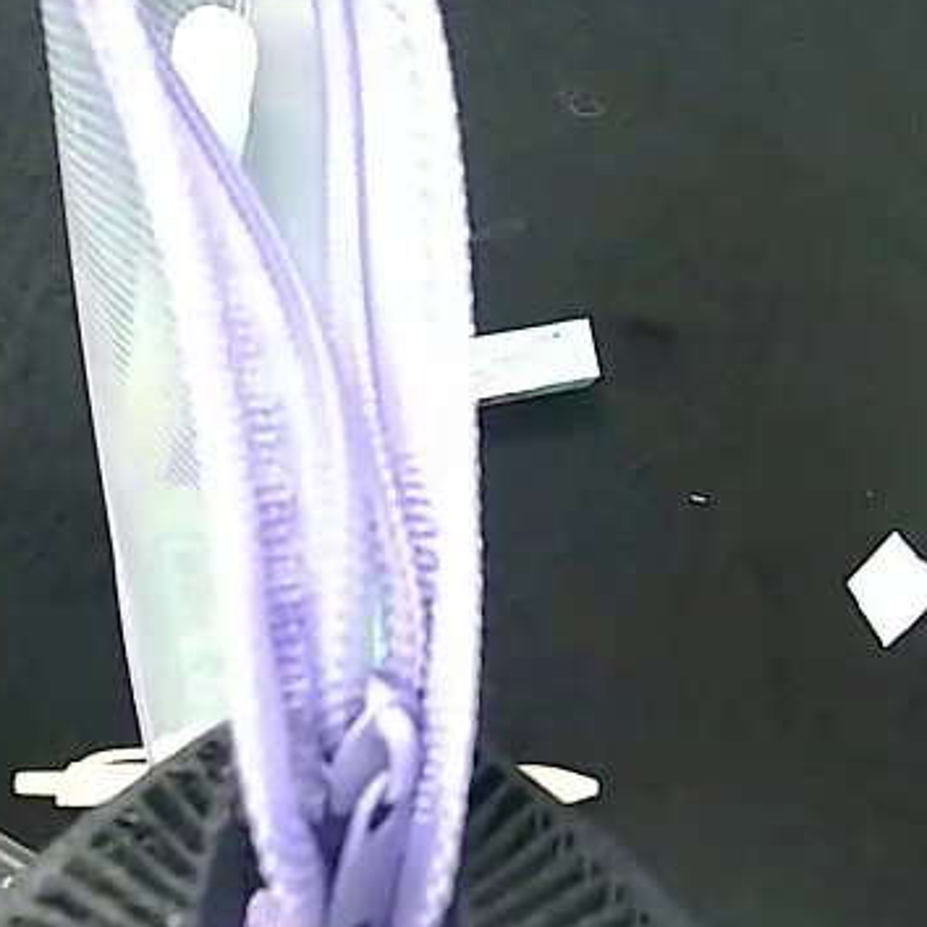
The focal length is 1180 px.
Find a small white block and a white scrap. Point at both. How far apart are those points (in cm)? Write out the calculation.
Small white block: at (532, 360), depth ≈ 30.2 cm
White scrap: at (891, 587), depth ≈ 31.7 cm
Gap across the image ≈ 11.3 cm
Depth gap = 31.7 − 30.2 = 1.5 cm
Straight-line distance = √(gap across the image² + depth gap²) = √(11.3² + 1.5²) = 11.4 cm
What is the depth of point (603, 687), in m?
0.306
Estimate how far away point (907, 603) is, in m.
0.317
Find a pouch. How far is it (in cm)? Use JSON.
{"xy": [297, 470], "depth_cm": 11.0}
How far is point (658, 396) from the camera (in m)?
0.318
